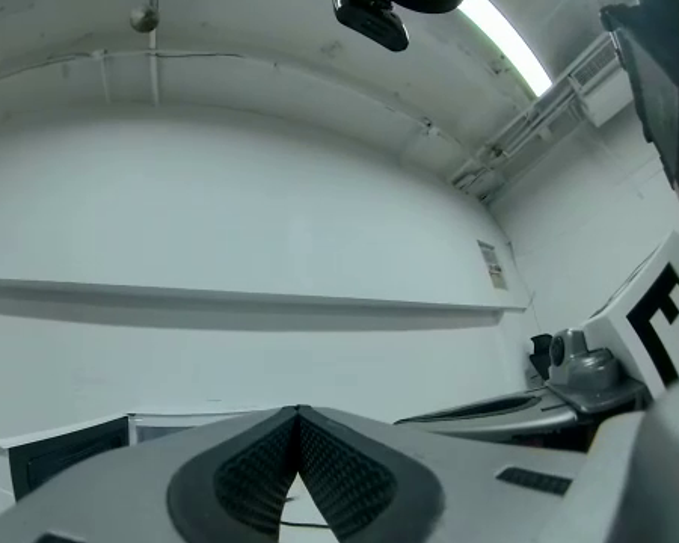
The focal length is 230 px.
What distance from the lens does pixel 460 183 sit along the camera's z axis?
2.50m

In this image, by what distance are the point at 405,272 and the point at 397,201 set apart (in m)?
0.62

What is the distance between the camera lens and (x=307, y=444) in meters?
0.08

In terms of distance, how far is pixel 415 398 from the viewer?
126.7 centimetres

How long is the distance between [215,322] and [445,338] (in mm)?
1539

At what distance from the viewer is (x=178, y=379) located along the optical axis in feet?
2.41

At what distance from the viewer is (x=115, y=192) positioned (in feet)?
2.56

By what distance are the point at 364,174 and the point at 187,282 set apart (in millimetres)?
1450

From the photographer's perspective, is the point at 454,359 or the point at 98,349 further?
the point at 454,359

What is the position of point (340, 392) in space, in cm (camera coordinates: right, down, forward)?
(2.2, 61.2, 106.3)

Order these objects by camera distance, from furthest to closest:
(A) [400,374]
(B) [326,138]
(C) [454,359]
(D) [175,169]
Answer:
(B) [326,138] > (C) [454,359] > (A) [400,374] > (D) [175,169]

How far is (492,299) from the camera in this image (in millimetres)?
1922

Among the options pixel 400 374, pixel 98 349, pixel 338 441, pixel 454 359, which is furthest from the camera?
pixel 454 359

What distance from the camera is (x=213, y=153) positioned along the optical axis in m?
1.16

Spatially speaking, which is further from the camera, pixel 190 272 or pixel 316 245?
pixel 316 245

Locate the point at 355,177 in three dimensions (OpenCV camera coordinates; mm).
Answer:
(128, -683, 1643)

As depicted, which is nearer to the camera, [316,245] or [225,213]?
[225,213]

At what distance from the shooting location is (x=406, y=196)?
186.3 cm

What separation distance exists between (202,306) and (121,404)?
22.71 inches

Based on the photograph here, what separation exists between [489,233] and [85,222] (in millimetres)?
3407

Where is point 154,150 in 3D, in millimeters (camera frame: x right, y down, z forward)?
(-1013, -753, 985)

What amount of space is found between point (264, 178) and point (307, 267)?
602mm

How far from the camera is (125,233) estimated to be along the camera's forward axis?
2.439 ft
